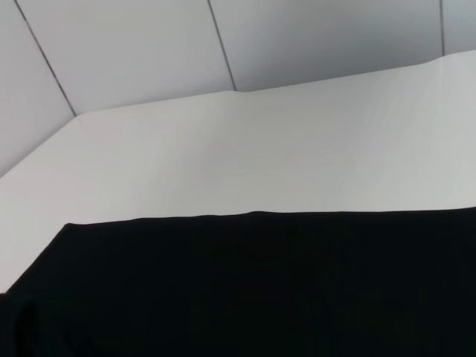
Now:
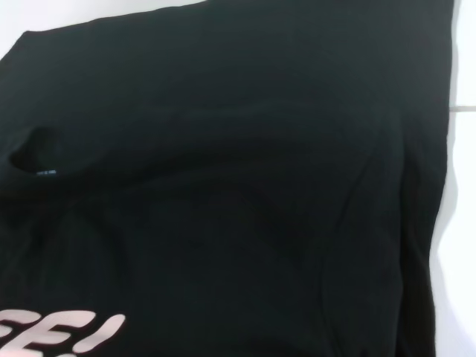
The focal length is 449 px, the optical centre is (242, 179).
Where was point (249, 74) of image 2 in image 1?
[297, 313]
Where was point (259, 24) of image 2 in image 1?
[302, 250]
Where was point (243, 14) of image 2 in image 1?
[283, 234]
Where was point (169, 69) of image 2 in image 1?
[211, 294]
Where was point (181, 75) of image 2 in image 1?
[223, 304]
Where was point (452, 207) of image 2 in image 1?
out of view
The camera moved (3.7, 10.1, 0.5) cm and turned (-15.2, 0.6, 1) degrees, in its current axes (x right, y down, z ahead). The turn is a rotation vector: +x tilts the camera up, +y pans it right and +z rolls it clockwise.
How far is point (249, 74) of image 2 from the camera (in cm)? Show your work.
In image 1: (297, 313)
Lens distortion: small
With the camera's turn undone = (297, 313) rotated by (15.2, -0.6, -1) degrees = (291, 189)
Parallax in y = 189 - 74 = 115 px
Pixels from centre = 189 - 179 = 10 px
Depth = (focal length × move down - pixels from centre × move ahead) / parallax = (449 × 10.1 - 10 × 0.5) / 115 = (4534.9 - 5) / 115 = 4529.9 / 115 = 39.4 cm
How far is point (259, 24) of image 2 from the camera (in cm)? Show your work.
In image 1: (302, 250)
Lens distortion: small
With the camera's turn undone = (302, 250) rotated by (15.2, -0.6, -1) degrees = (297, 129)
Parallax in y = 129 - 24 = 105 px
Pixels from centre = 129 - 179 = -50 px
Depth = (focal length × move down - pixels from centre × move ahead) / parallax = (449 × 10.1 - (-50) × 0.5) / 105 = (4534.9 - (-25)) / 105 = 4559.9 / 105 = 43.4 cm
